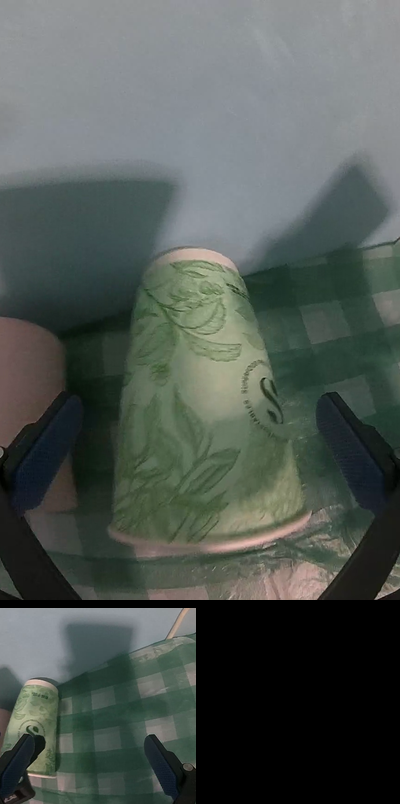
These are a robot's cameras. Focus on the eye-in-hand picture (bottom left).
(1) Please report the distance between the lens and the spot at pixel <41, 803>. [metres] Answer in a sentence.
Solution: The range from the camera to the spot at pixel <41, 803> is 0.196 m.
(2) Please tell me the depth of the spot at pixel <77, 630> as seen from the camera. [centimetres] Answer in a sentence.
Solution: From the lens, the spot at pixel <77, 630> is about 15.1 cm away.
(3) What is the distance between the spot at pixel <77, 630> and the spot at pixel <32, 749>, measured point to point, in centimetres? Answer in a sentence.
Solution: From the spot at pixel <77, 630> to the spot at pixel <32, 749> it is 13.1 cm.
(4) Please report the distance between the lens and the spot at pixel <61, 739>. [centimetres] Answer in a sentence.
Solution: From the lens, the spot at pixel <61, 739> is about 21.9 cm away.
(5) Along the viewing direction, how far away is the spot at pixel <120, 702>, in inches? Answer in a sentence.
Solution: Measured from the camera, the spot at pixel <120, 702> is 7.7 in away.
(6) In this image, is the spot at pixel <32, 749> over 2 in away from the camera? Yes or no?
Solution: yes
